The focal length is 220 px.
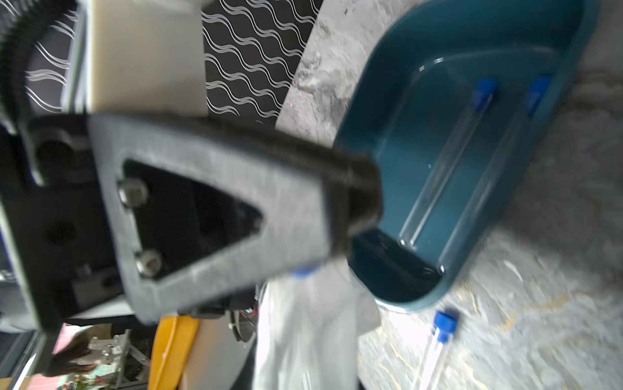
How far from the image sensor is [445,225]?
0.662ft

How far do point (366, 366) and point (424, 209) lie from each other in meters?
0.169

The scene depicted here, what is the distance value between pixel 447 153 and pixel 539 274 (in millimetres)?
109

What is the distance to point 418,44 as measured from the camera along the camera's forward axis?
0.755 ft

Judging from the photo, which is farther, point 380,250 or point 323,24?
point 323,24

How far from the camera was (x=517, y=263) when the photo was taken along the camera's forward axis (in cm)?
16.1

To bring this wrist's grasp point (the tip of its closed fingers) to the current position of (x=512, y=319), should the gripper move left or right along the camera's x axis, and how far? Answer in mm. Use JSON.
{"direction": "right", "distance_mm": 151}

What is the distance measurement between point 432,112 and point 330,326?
0.240m

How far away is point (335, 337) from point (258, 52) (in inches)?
24.19

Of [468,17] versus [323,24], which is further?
[323,24]

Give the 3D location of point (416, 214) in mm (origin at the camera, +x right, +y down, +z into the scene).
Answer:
(118, 23, 224)

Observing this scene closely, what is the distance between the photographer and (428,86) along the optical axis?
0.800ft

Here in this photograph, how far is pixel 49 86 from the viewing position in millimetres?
405

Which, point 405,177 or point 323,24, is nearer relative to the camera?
point 405,177

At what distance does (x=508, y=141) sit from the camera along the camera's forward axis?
178 mm

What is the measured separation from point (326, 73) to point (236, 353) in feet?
1.854

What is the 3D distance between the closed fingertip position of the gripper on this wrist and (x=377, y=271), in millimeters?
139

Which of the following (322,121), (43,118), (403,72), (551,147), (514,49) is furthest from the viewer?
(322,121)

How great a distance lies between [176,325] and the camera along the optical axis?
0.615 meters

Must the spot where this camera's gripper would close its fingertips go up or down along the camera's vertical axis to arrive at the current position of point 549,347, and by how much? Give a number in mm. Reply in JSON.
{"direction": "down", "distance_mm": 44}

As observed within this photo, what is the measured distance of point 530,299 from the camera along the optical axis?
152 mm

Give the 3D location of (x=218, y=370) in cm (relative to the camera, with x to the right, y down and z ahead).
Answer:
(-19.5, 38.9, 50.8)

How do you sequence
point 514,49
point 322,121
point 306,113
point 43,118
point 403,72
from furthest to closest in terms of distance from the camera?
point 306,113 → point 322,121 → point 403,72 → point 514,49 → point 43,118

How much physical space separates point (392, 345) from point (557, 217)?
0.168 metres

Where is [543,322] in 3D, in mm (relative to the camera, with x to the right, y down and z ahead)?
(161, 82, 146)

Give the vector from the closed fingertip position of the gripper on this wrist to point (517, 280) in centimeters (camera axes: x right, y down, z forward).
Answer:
(15.7, 1.1, 6.4)

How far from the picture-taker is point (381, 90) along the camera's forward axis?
25.6cm
